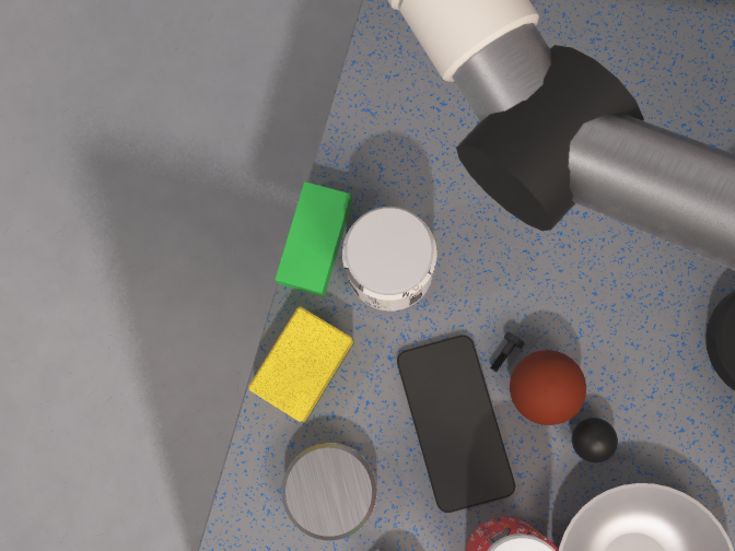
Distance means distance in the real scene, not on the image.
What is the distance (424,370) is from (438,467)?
0.292 feet

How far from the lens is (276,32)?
1895 millimetres

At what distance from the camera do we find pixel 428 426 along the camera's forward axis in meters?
0.885

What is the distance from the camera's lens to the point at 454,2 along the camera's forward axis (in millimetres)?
618

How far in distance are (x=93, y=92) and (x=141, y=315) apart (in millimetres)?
460

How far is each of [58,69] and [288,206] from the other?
21.48 inches

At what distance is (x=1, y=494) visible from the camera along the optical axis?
69.80 inches

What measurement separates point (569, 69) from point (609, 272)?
1.101 ft

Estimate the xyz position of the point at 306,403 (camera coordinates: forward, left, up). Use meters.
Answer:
(0.860, 0.054, -0.115)

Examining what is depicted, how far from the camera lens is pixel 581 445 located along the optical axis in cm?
85.4

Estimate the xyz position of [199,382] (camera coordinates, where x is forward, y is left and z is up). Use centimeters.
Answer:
(179.3, 31.5, -20.0)

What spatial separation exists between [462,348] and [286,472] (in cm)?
19.8

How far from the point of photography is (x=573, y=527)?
2.773 feet

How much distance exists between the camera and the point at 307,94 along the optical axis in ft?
6.145

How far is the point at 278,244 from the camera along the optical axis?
1829mm

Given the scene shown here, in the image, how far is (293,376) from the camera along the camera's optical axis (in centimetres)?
86.4

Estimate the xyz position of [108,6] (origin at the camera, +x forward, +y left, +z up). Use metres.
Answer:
(1.917, 0.520, 0.542)

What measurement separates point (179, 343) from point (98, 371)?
162mm
